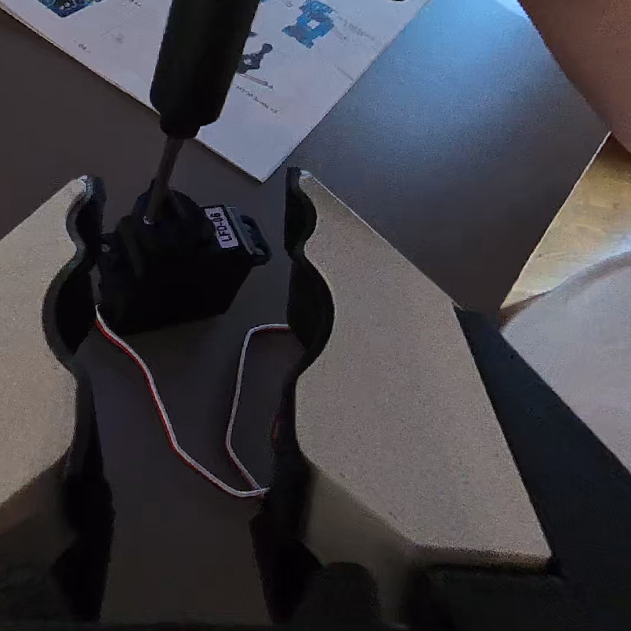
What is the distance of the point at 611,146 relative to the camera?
2.60m

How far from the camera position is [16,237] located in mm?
102

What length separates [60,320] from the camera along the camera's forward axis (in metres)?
0.09

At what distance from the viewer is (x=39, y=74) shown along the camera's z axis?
9.48 inches

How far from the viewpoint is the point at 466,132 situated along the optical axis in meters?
0.35

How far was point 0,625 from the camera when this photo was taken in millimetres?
54
